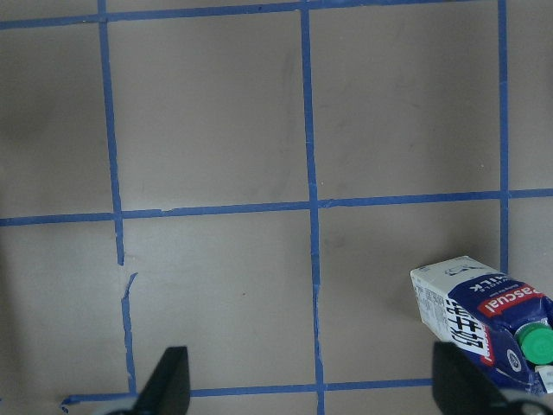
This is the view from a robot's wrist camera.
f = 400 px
Compare the depth of the spot at pixel (131,51) and the spot at pixel (479,304). Which is farther? Looks like the spot at pixel (131,51).
Depth of the spot at pixel (482,156) from the viewer? That's 49.4 centimeters.
The spot at pixel (9,347) — depth? Estimated at 52.1 centimeters.
